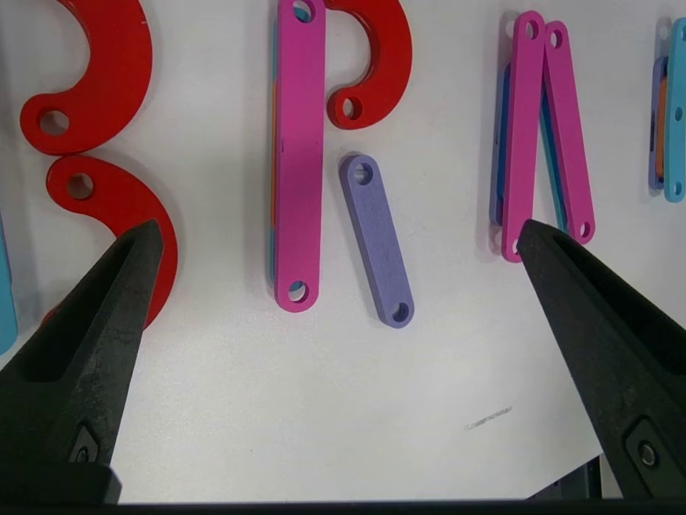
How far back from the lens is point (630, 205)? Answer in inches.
13.0 inches.
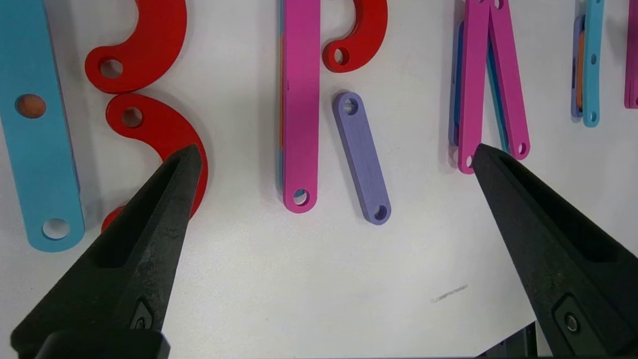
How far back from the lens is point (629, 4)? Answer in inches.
13.4 inches.
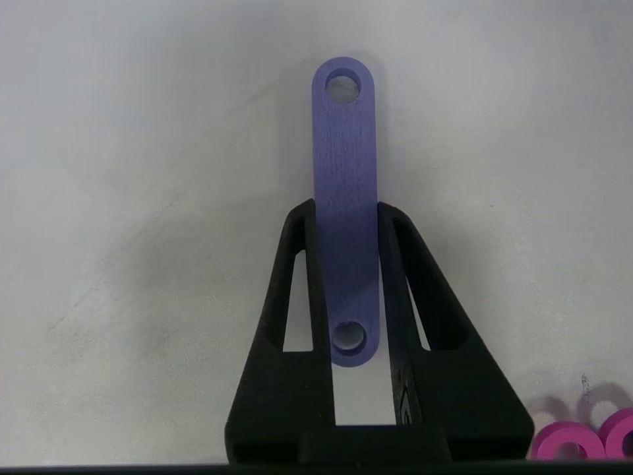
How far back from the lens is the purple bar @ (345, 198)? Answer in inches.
4.7 inches.
